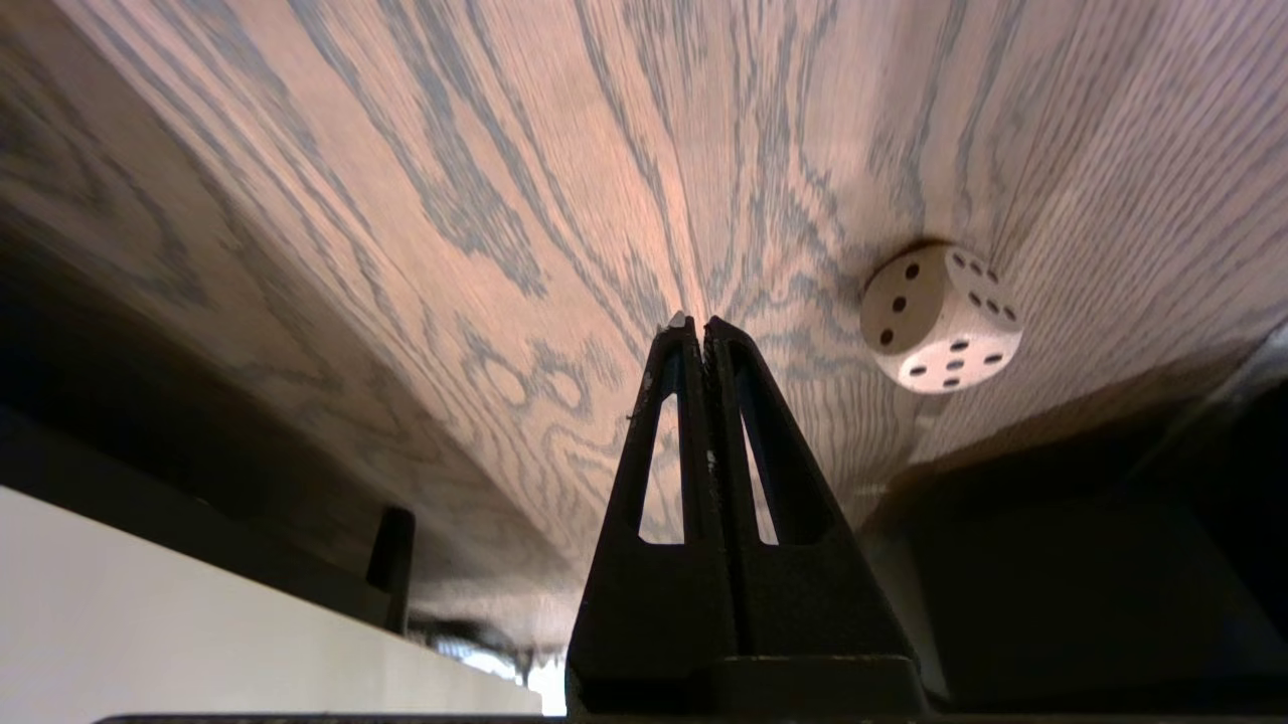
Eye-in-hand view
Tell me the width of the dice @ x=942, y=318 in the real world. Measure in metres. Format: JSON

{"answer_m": 0.060}

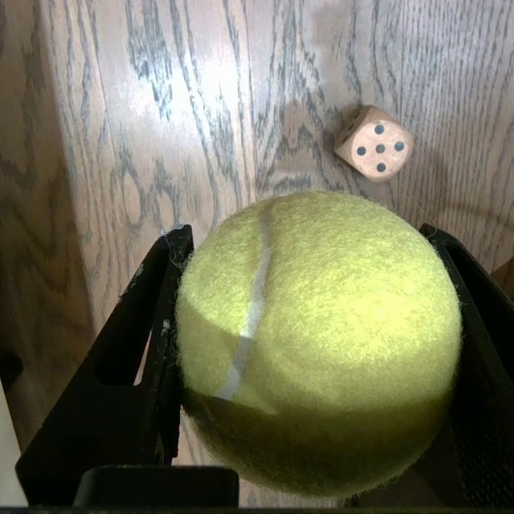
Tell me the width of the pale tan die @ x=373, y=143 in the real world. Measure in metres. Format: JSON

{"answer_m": 0.055}

